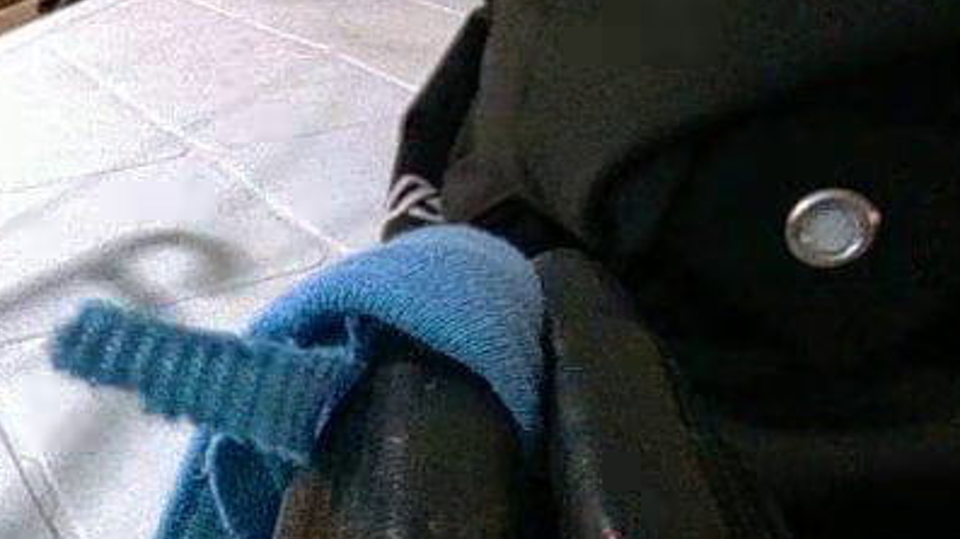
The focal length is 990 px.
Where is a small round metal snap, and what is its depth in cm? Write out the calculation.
Location: (820, 225)
Edge pixels: (784, 229), (878, 229)
Span in pixels = 878 - 784 = 94 px
Real span ≈ 1.4 cm
Distance = focal length · real span / span in pixels = 990 · 1.4 / 94 = 14.7 cm
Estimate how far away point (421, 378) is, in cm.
6.8
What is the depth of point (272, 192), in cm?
35.0
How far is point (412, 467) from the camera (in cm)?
6.2
